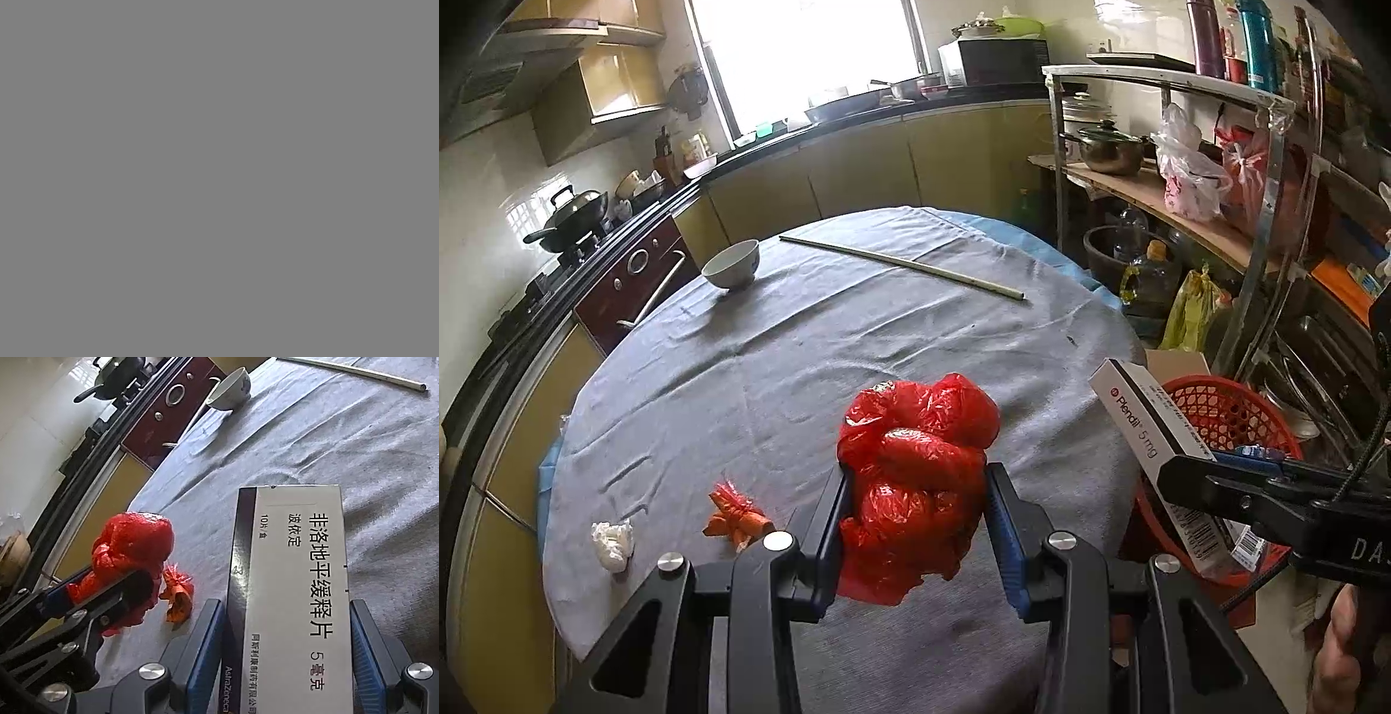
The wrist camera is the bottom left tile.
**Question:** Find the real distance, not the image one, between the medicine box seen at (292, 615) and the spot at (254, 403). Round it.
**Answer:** Around 0.61 m.

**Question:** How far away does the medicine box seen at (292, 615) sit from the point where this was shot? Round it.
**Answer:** Around 0.11 m.

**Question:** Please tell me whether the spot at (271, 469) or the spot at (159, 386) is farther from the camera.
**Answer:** The spot at (159, 386).

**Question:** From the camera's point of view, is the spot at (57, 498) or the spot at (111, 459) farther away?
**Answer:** The spot at (57, 498).

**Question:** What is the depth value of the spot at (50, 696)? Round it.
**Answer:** Around 0.07 m.

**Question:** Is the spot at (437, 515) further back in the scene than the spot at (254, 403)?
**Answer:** No.

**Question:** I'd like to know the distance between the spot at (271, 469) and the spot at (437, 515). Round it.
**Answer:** Around 0.26 m.

